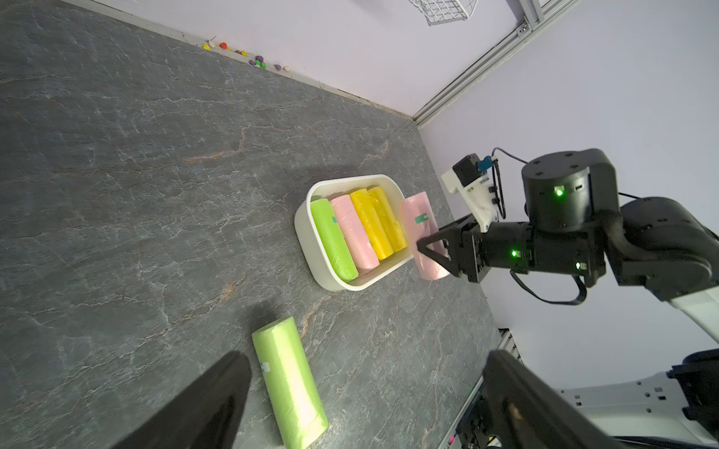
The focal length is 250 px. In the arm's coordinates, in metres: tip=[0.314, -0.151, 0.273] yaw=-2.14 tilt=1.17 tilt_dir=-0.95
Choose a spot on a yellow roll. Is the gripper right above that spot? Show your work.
Yellow roll: pixel (363, 201)
Spot straight below the gripper: (198, 381)
Gap right in the image: about 0.168 m
Gap up in the image: about 0.256 m
Image right, in the arm's axes = (cos(yaw), sin(yaw)) = (cos(-2.14), sin(-2.14)) = (-0.539, -0.842)
Image up, in the arm's axes = (-sin(yaw), cos(yaw)) = (0.842, -0.539)
Move = gap right * image right + gap up * image up = 0.168 * (-0.539, -0.842) + 0.256 * (0.842, -0.539) = (0.125, -0.279) m
New position = tip + move = (0.314, -0.151) + (0.125, -0.279) = (0.439, -0.430) m
Length of the move = sqrt(0.125^2 + (-0.279)^2) = 0.306 m
Lined up (within 0.02 m)? 0.306 >= 0.02, so no
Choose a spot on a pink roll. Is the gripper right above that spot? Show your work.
Pink roll: pixel (363, 254)
Spot straight below the gripper: (198, 381)
Gap right in the image: about 0.176 m
Gap up in the image: about 0.166 m
Image right, in the arm's axes = (cos(yaw), sin(yaw)) = (cos(-2.14), sin(-2.14)) = (-0.539, -0.842)
Image up, in the arm's axes = (-sin(yaw), cos(yaw)) = (0.842, -0.539)
Move = gap right * image right + gap up * image up = 0.176 * (-0.539, -0.842) + 0.166 * (0.842, -0.539) = (0.045, -0.238) m
New position = tip + move = (0.314, -0.151) + (0.045, -0.238) = (0.359, -0.389) m
Length of the move = sqrt(0.045^2 + (-0.238)^2) = 0.242 m
Lined up (within 0.02 m)? 0.242 >= 0.02, so no
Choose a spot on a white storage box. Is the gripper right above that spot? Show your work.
White storage box: pixel (328, 189)
Spot straight below the gripper: (198, 381)
Gap right in the image: about 0.095 m
Gap up in the image: about 0.243 m
Image right, in the arm's axes = (cos(yaw), sin(yaw)) = (cos(-2.14), sin(-2.14)) = (-0.539, -0.842)
Image up, in the arm's axes = (-sin(yaw), cos(yaw)) = (0.842, -0.539)
Move = gap right * image right + gap up * image up = 0.095 * (-0.539, -0.842) + 0.243 * (0.842, -0.539) = (0.153, -0.211) m
New position = tip + move = (0.314, -0.151) + (0.153, -0.211) = (0.467, -0.362) m
Length of the move = sqrt(0.153^2 + (-0.211)^2) = 0.261 m
Lined up (within 0.02 m)? 0.261 >= 0.02, so no
